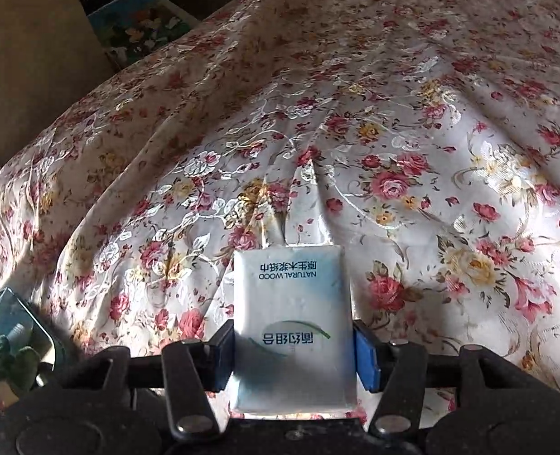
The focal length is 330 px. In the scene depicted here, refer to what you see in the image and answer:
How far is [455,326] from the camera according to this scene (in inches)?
5.78

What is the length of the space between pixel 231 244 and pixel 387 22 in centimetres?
46.4

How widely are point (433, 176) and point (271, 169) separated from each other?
0.435ft

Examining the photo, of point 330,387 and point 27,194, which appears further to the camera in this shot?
point 27,194

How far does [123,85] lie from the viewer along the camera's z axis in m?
0.48

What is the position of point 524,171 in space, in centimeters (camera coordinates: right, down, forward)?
(15.1, -3.7, 16.7)

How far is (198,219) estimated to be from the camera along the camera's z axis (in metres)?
0.28

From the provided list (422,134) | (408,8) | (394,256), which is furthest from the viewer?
(408,8)

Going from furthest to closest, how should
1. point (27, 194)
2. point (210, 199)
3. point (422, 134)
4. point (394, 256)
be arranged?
point (27, 194) > point (210, 199) > point (422, 134) > point (394, 256)

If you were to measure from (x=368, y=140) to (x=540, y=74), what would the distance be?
24.1 cm

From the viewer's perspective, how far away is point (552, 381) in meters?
0.10

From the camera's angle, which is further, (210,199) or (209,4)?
(209,4)

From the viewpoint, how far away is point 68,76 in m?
0.56

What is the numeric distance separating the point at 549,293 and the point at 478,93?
0.21m

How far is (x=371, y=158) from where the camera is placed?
252 millimetres

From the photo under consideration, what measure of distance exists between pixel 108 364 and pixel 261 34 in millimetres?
516

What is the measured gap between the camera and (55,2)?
48.1 cm

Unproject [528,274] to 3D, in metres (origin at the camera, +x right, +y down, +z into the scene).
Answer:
(0.134, 0.024, 0.145)

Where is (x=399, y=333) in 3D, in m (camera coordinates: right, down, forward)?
(0.062, 0.055, 0.161)

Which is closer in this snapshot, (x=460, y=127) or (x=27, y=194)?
(x=460, y=127)

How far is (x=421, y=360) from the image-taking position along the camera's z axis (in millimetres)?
79

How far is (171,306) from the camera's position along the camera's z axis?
239 millimetres

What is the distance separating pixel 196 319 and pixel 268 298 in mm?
113
